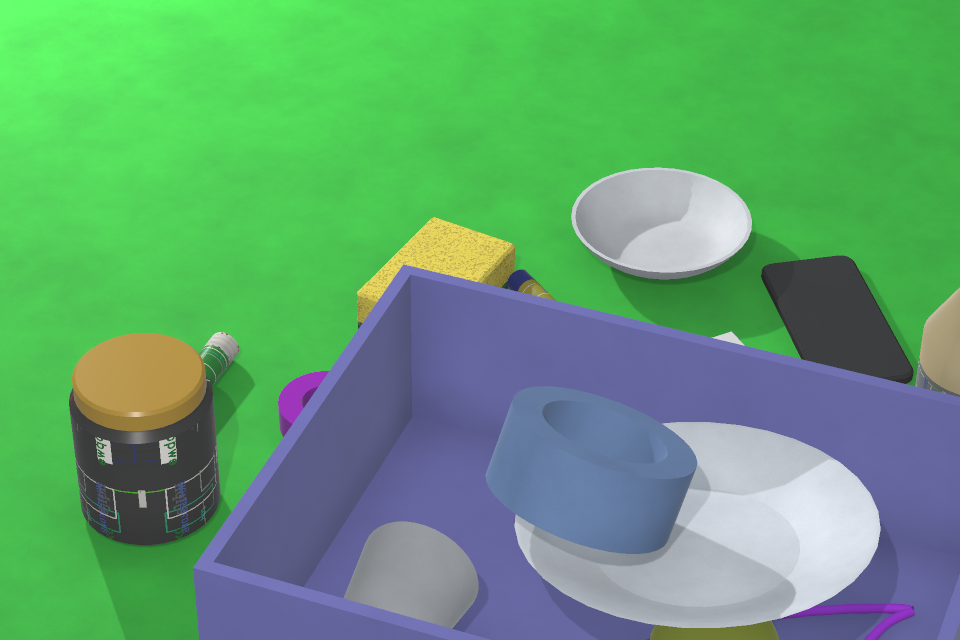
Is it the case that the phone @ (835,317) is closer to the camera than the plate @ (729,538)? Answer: No.
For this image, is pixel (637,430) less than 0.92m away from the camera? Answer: No.
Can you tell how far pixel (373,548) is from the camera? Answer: Approx. 1.5m.
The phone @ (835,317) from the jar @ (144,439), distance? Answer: Approx. 0.5m.
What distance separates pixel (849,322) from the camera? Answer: Approx. 1.8m.
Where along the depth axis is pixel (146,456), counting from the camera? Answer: Approx. 1.5m.
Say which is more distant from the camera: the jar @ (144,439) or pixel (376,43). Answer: Pixel (376,43).
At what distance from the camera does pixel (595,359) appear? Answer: Approx. 1.6m.
